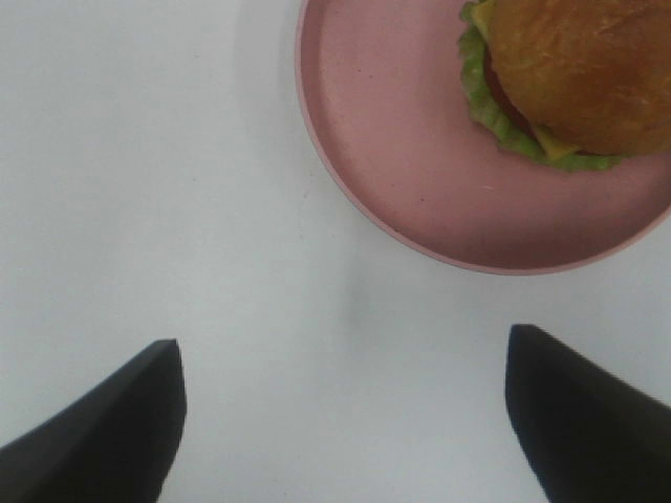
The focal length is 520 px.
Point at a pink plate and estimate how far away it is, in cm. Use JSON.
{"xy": [396, 138], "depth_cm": 27.2}
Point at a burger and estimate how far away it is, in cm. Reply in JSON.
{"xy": [567, 78], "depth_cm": 19.3}
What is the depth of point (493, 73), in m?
0.234
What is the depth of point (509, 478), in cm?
26.8
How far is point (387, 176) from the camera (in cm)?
27.0
